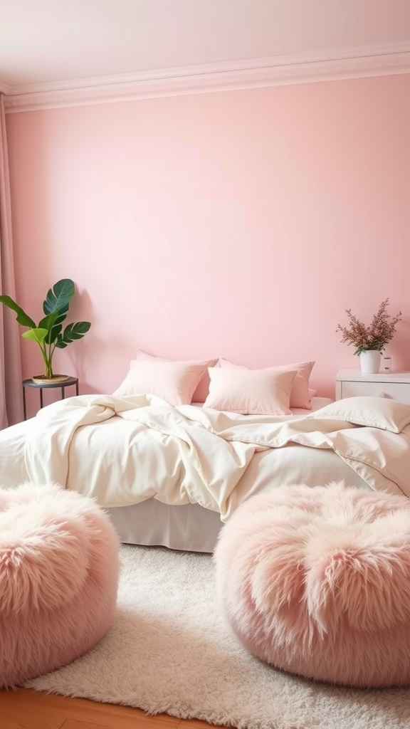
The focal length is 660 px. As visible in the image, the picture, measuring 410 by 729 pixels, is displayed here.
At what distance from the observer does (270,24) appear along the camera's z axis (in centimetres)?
390

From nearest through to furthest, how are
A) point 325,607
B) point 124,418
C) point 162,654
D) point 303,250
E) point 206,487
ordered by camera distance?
point 325,607, point 162,654, point 206,487, point 124,418, point 303,250

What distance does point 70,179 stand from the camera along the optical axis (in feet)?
16.6

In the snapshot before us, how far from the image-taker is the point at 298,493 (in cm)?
234

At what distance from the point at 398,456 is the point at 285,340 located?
80.3 inches

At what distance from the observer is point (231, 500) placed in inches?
109

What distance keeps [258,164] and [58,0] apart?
170cm

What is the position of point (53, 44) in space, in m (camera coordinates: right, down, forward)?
(-0.95, -2.01, 4.14)

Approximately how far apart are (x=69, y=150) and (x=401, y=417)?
3.33m

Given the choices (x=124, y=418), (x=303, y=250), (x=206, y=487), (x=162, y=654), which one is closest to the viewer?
(x=162, y=654)

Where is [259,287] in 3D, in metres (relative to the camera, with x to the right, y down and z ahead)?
(0.39, -0.55, 4.70)

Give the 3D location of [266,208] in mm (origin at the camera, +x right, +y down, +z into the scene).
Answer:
(433, -1099, 4641)

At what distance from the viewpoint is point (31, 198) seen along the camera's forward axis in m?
5.17

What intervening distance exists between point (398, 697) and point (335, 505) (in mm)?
589

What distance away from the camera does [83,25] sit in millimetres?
3846

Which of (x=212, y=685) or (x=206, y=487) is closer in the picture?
(x=212, y=685)

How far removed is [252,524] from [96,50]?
3.43 meters

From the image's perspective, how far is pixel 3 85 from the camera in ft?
16.2

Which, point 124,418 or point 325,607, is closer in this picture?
point 325,607

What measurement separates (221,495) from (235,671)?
83 centimetres

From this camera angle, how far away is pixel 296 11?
3.71 meters

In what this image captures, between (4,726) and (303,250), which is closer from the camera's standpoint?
(4,726)

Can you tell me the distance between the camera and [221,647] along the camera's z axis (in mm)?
2160
